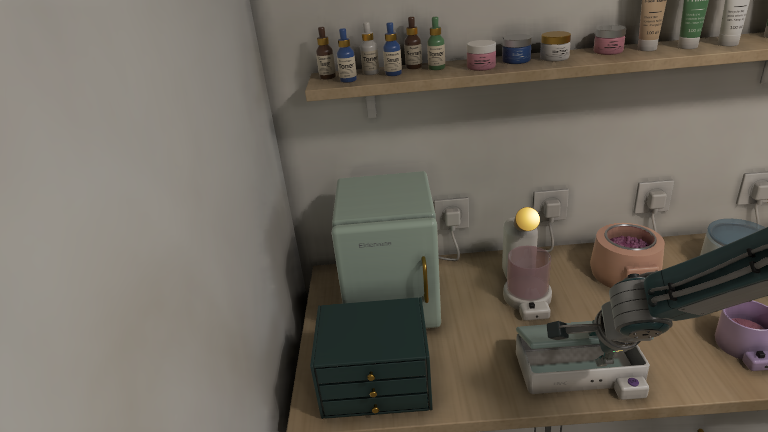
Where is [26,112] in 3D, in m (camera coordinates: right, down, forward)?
(-0.253, -0.073, 0.381)

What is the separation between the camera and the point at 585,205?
4.331ft

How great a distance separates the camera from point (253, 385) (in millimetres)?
876

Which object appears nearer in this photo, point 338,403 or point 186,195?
point 186,195

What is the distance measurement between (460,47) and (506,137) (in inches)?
9.19

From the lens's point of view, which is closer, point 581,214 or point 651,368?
point 651,368

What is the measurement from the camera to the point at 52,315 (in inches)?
15.37

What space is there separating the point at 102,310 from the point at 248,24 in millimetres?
745

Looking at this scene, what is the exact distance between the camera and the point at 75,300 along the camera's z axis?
0.419m

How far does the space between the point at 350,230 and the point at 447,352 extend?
318 mm

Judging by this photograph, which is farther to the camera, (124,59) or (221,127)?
(221,127)

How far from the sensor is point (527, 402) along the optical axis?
95.5 centimetres

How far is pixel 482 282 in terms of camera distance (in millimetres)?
1266

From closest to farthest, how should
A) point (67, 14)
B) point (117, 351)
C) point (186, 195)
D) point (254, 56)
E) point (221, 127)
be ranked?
point (67, 14) → point (117, 351) → point (186, 195) → point (221, 127) → point (254, 56)

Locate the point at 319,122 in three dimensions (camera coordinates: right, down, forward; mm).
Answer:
(-144, -208, 1201)

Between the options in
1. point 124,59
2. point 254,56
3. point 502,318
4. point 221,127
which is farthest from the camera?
point 502,318

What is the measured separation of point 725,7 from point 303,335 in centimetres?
106.1

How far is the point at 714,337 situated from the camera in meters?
1.052

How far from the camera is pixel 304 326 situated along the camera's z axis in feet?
3.883

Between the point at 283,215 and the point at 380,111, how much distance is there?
32.0 centimetres

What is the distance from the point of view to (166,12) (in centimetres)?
64.8

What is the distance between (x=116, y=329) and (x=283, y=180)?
31.59 inches

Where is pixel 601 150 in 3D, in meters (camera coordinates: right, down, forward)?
(0.504, -0.152, 1.249)
